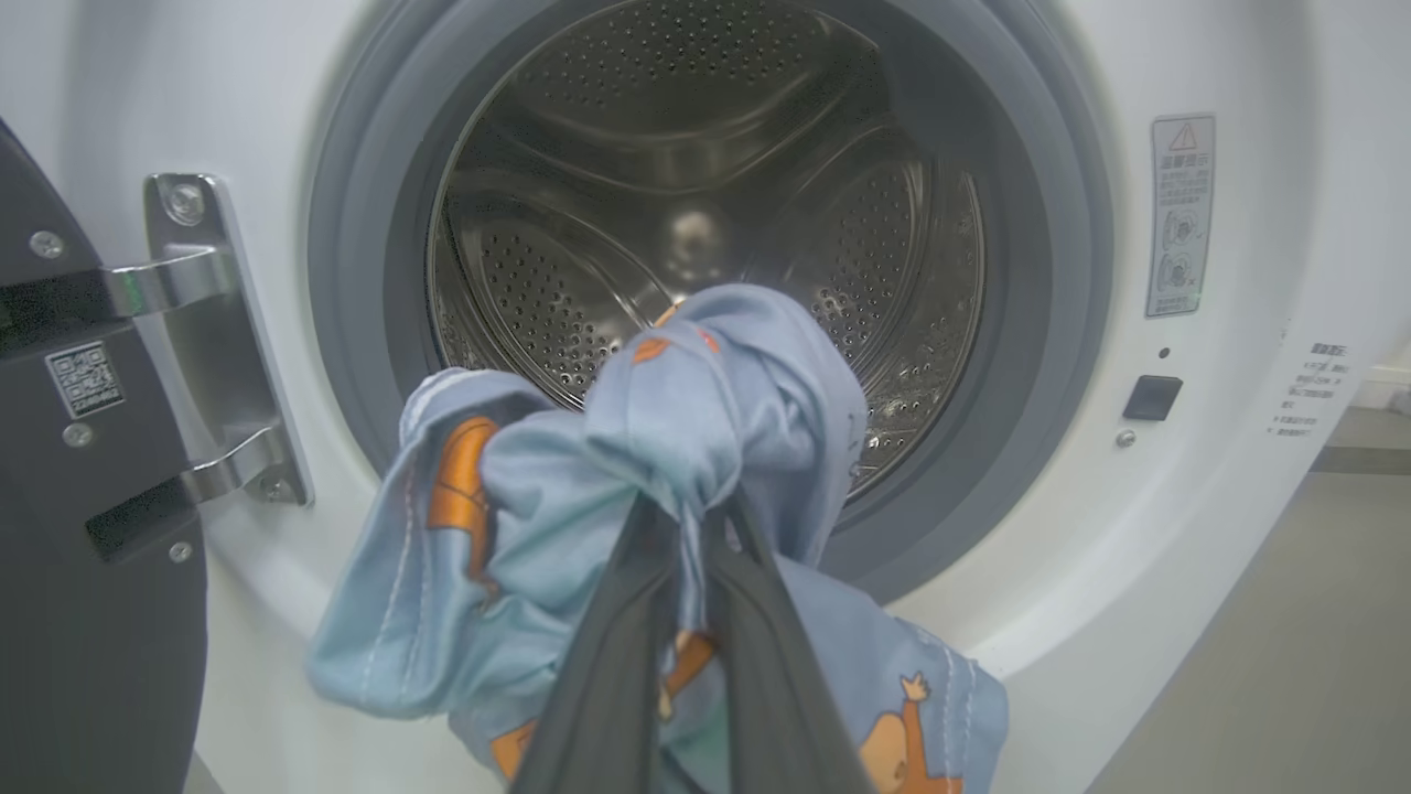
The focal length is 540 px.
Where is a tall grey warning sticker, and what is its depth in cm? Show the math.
Position in the image: (1182, 215)
Endpoints: (1177, 314), (1184, 116)
Size in the image = √((1184 - 1177)² + (314 - 116)²) = 198 px
Physical size ≈ 8.1 cm
Distance from the camera = focal length × physical size / size in the image = 540 × 8.1 / 198 = 22.1 cm
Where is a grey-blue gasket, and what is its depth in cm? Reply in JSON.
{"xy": [1036, 330], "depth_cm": 23.6}
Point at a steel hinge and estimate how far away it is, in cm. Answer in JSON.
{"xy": [208, 342], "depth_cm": 20.3}
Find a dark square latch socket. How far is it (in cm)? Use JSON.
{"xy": [1153, 397], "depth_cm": 24.9}
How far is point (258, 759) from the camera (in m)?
0.307
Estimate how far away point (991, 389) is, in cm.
26.5
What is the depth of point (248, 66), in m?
0.172
